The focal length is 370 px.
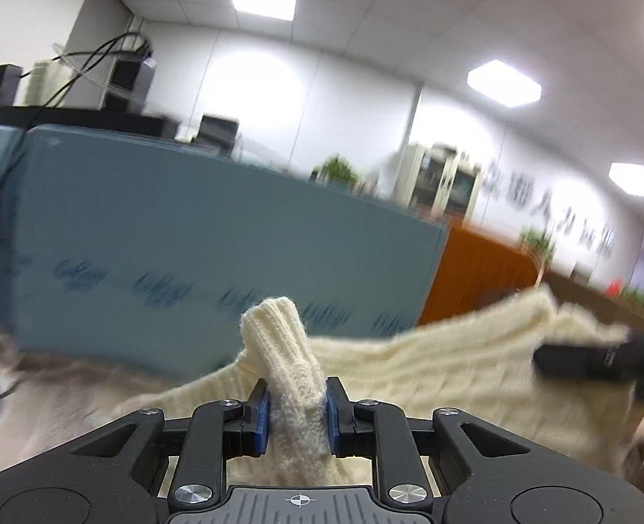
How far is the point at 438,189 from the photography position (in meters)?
3.65

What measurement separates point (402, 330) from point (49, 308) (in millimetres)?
404

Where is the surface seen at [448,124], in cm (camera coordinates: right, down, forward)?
(146.1, -159.9, 385.9)

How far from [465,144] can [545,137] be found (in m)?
1.18

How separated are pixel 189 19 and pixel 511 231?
4.52m

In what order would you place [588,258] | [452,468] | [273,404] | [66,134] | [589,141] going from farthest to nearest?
[588,258] > [589,141] > [66,134] > [273,404] > [452,468]

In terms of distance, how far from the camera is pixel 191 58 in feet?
11.55

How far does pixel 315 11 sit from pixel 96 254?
3423mm

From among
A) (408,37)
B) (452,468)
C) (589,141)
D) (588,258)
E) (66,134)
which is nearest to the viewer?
(452,468)

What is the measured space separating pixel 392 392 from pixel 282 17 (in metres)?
3.81

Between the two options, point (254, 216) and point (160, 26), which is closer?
point (254, 216)

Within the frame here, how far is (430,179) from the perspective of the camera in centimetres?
363.6

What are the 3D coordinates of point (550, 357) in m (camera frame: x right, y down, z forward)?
(0.107, 0.041, 0.142)

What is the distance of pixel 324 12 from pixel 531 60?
6.094ft

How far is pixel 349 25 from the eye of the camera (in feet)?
9.69

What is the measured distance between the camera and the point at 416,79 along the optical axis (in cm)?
378.1

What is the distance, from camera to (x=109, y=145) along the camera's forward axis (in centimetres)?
28.9

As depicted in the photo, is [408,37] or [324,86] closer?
[408,37]

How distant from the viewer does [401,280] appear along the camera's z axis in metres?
0.41

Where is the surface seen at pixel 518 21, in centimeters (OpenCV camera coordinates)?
(143.7, -178.4, 196.4)

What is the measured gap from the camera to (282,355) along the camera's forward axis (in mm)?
124

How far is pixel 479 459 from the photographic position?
0.07 meters

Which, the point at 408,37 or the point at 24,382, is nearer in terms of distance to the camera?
the point at 24,382
